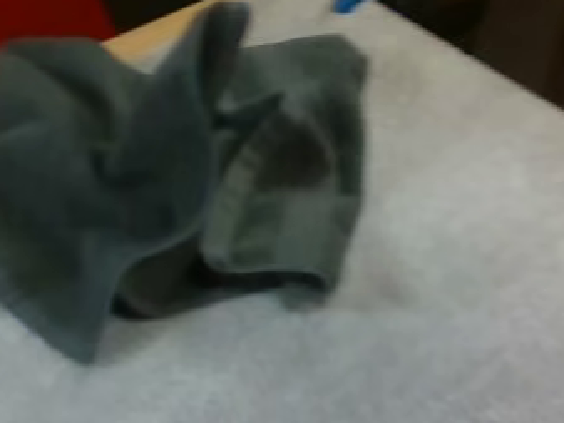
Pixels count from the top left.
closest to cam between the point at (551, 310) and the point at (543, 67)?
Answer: The point at (551, 310)
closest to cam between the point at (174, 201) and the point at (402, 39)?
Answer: The point at (174, 201)
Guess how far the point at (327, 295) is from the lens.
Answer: 56.8 cm
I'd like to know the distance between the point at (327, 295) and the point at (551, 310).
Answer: 12.6 cm
